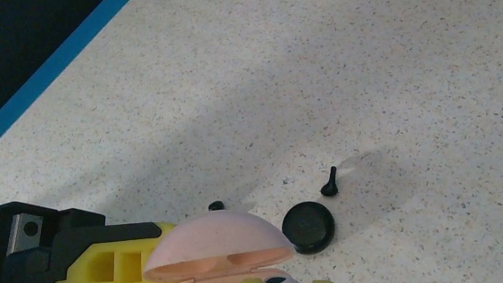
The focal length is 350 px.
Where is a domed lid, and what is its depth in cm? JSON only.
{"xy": [221, 242], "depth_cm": 10.3}
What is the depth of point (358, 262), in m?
0.31
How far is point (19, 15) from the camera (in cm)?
56.6
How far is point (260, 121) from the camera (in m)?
0.41
